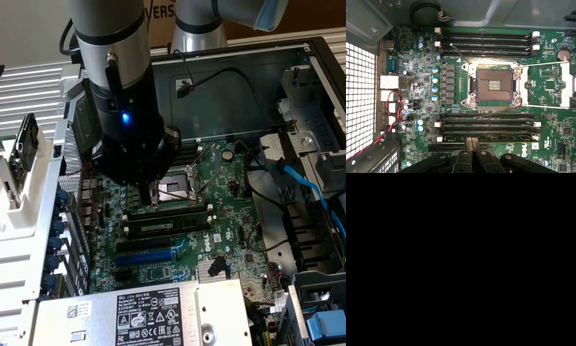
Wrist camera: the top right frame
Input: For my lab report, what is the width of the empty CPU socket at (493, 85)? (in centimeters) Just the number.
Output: 5.8
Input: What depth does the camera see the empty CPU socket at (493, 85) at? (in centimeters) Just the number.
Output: 22.4
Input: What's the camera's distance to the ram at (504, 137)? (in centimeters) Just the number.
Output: 20.8
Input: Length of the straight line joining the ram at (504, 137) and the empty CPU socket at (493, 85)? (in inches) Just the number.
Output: 3.2
